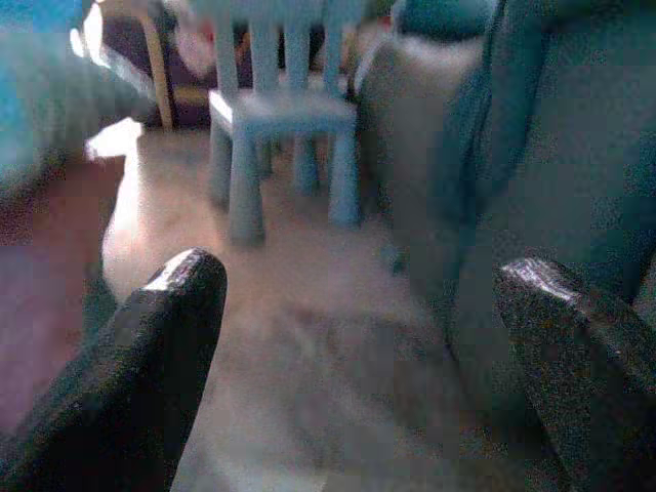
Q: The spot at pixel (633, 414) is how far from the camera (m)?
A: 0.061
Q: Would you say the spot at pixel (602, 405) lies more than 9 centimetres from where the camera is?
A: No
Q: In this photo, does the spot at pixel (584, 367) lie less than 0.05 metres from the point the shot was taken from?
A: No
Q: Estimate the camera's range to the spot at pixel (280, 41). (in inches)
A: 46.1
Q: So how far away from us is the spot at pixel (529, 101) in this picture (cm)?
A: 41.5
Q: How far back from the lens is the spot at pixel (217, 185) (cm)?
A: 120.2
